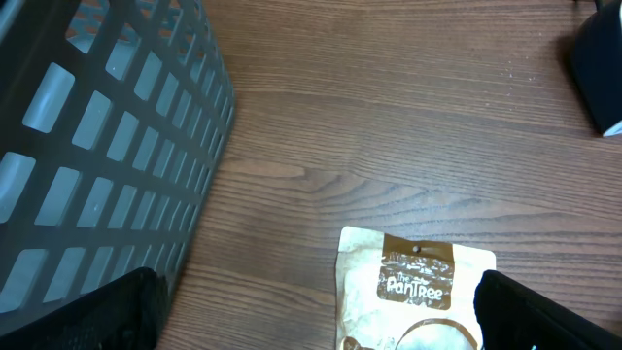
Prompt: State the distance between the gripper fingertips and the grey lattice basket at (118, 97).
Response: 14.3 cm

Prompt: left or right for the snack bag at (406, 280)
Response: Right

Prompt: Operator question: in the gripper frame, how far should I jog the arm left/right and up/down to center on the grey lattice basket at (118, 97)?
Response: Left: 10.1 cm, up: 3.7 cm

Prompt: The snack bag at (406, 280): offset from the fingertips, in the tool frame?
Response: Right: 9.6 cm, down: 16.1 cm, forward: 16.7 cm

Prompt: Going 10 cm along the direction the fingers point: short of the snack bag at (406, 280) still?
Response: Yes

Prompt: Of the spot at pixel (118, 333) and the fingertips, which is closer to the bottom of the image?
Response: The spot at pixel (118, 333)

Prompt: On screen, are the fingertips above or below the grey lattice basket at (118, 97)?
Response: Below

